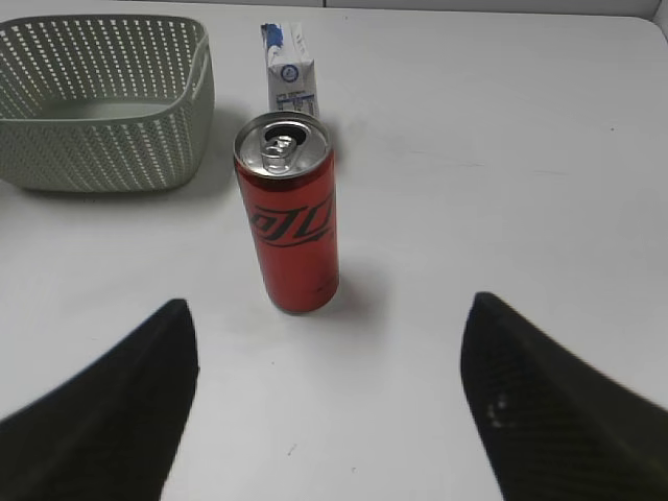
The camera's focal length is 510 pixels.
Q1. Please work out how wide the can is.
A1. 2.0 inches

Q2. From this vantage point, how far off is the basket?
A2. 21.3 inches

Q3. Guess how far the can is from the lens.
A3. 10.4 inches

